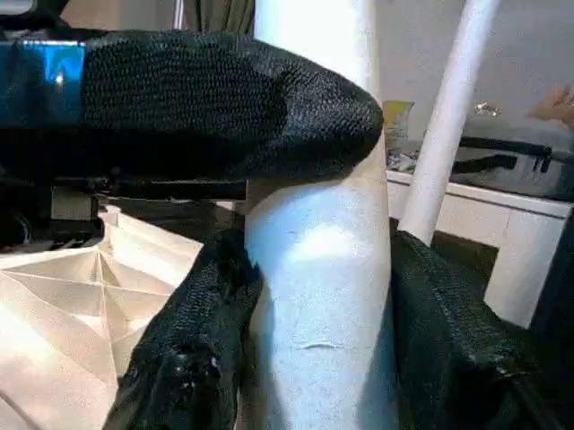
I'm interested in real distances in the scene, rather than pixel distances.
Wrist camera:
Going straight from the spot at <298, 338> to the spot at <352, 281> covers 19 mm.
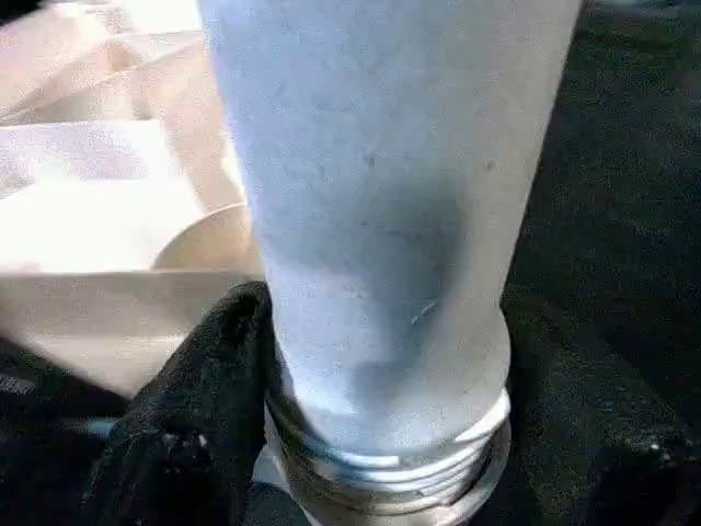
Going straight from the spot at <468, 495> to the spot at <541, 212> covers 149 mm.
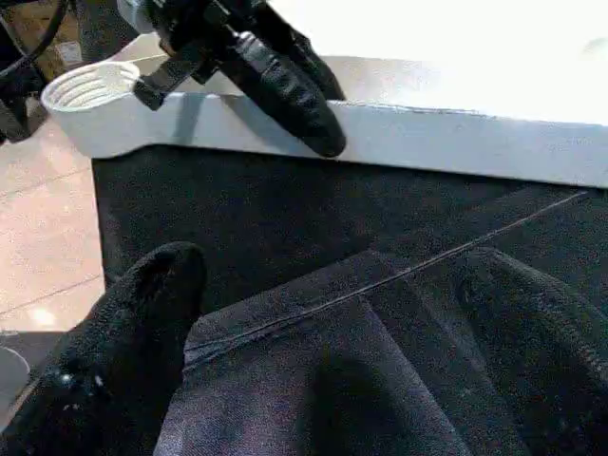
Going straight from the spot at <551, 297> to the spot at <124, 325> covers 77 mm.
